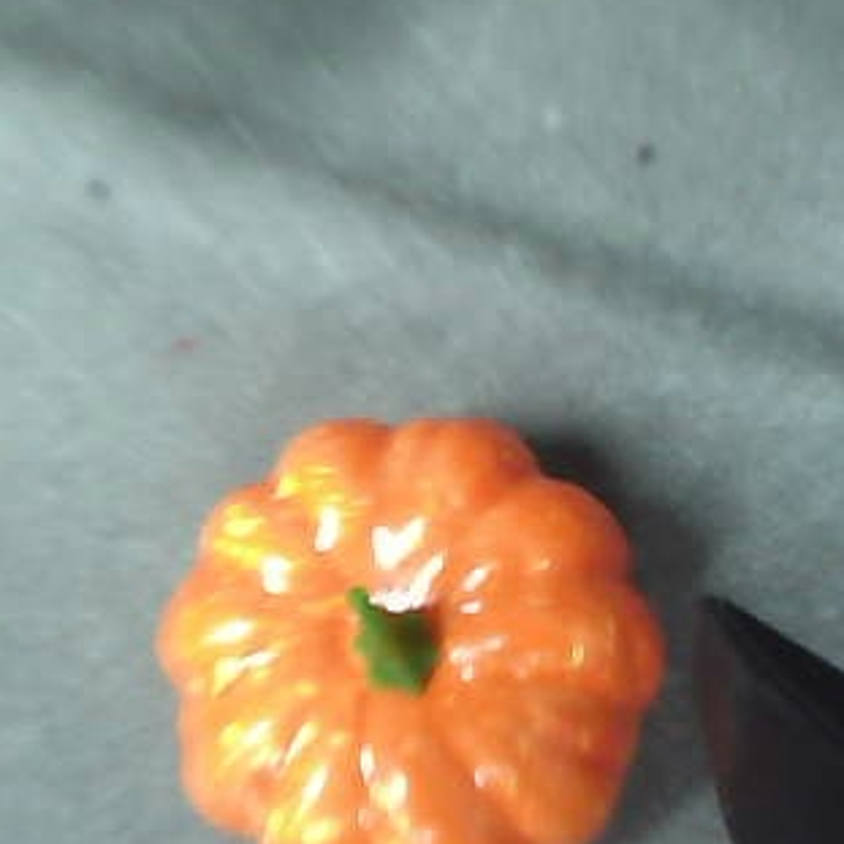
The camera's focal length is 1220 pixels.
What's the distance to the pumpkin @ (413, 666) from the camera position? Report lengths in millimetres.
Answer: 171 millimetres.
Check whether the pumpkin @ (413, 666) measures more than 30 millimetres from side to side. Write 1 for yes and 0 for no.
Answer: 1
